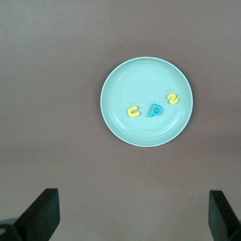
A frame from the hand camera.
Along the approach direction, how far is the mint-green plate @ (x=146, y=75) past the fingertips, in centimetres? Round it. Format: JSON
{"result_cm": 40}
